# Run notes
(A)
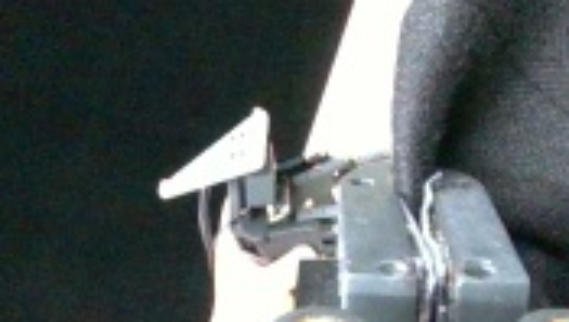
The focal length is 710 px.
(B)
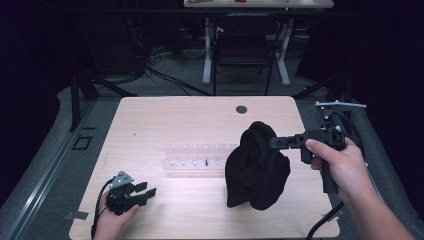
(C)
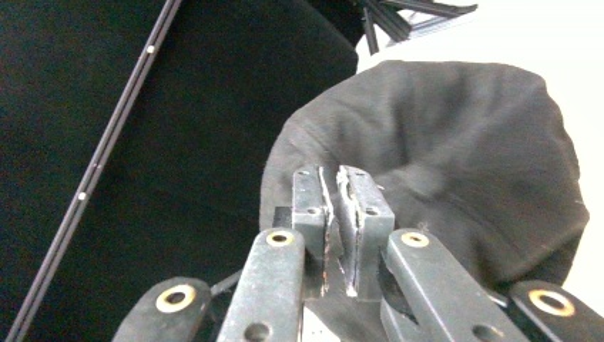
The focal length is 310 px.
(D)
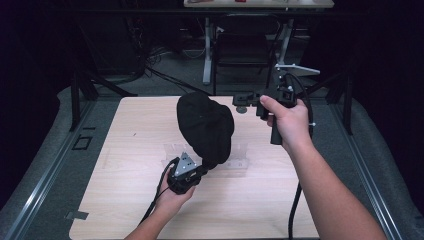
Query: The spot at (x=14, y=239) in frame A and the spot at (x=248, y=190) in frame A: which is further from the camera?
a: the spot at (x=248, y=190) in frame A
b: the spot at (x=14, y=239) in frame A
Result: b
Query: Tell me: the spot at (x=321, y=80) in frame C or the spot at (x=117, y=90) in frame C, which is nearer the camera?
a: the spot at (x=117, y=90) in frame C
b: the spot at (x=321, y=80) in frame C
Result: a
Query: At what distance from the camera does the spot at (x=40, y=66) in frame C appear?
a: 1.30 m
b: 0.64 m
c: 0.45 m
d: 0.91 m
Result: d
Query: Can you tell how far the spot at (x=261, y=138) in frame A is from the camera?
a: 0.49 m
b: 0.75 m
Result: a
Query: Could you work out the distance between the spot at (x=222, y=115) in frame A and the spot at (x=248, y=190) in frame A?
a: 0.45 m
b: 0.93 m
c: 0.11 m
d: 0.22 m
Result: b
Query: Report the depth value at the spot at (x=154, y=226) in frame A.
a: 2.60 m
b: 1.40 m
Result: b
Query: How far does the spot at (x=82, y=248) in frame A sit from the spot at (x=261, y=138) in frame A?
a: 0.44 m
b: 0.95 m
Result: b
